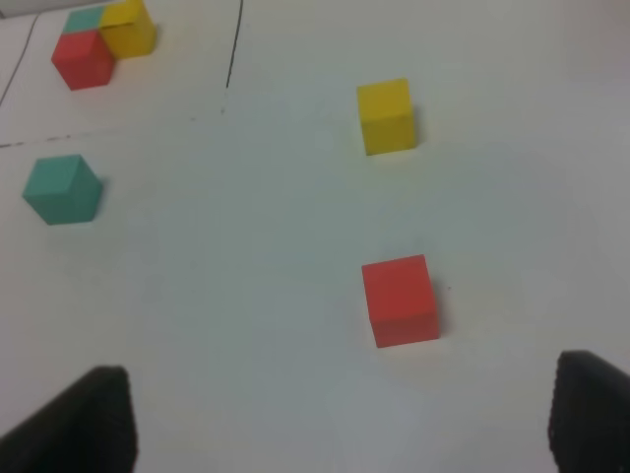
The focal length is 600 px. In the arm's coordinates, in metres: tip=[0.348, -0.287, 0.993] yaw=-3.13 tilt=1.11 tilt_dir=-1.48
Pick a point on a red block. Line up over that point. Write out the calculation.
Red block: pixel (399, 301)
Where the gripper would land: below the picture
Offset right in the picture ≈ 0.026 m
Offset up in the picture ≈ 0.153 m
Picture right, in the arm's axes = (cos(yaw), sin(yaw)) = (cos(-3.13), sin(-3.13)) = (-1.000, -0.012)
Picture up, in the arm's axes = (-sin(yaw), cos(yaw)) = (0.012, -1.000)
Move = offset right × picture right + offset up × picture up = 0.026 × (-1.000, -0.012) + 0.153 × (0.012, -1.000) = (-0.024, -0.153) m
Goal = tip + move = (0.348, -0.287) + (-0.024, -0.153) = (0.324, -0.440) m
Length of the move = √((-0.024)² + (-0.153)²) = 0.155 m
Lined up before moving (within 0.02 m)? 0.155 ≥ 0.02, so no
